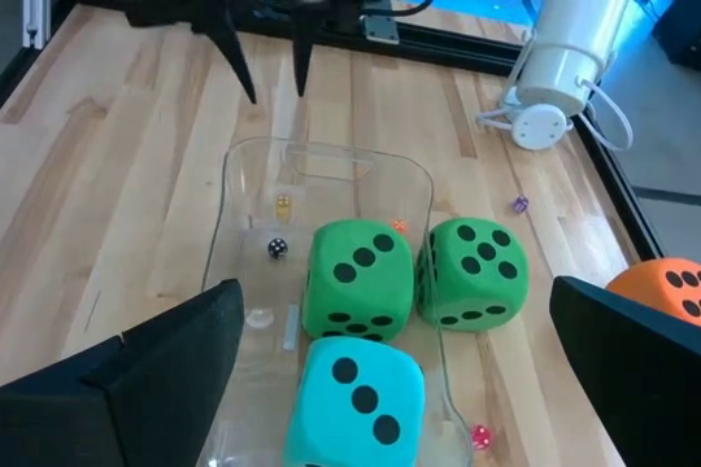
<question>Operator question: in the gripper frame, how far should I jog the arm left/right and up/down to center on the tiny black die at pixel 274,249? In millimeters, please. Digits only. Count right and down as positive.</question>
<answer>(-98, 97)</answer>
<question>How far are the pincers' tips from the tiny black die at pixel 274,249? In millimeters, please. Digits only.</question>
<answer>301</answer>
